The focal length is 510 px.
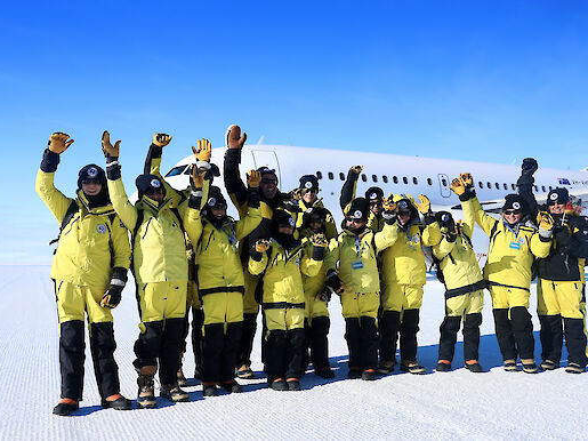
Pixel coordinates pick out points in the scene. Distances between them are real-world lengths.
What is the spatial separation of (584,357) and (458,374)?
117cm

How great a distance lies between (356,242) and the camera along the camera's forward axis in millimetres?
4845

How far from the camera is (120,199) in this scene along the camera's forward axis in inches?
153

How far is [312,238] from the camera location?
4447 mm

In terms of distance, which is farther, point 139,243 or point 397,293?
point 397,293

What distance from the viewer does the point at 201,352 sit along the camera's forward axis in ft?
15.2

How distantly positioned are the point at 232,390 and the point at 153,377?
0.66 m

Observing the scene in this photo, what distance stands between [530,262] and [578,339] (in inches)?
32.3

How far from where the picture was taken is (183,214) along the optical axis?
4.31 meters

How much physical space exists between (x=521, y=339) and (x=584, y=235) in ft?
3.76

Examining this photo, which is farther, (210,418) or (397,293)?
(397,293)

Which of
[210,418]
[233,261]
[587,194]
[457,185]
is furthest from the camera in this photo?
[587,194]

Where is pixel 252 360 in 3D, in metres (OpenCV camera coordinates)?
(-0.45, 1.54, 5.64)

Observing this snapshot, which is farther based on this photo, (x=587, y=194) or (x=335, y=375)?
(x=587, y=194)

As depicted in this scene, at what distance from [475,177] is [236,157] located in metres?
13.2

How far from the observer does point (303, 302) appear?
175 inches

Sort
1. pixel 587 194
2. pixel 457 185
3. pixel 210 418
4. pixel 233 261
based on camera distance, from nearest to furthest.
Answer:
pixel 210 418, pixel 233 261, pixel 457 185, pixel 587 194

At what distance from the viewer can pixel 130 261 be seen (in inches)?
159

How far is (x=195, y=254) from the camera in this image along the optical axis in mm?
4304

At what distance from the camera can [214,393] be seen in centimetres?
414

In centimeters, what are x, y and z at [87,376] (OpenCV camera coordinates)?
(-194, 147, 489)

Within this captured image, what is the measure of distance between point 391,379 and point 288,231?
161 cm

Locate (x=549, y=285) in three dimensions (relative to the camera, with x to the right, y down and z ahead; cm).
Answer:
(249, 63, 484)
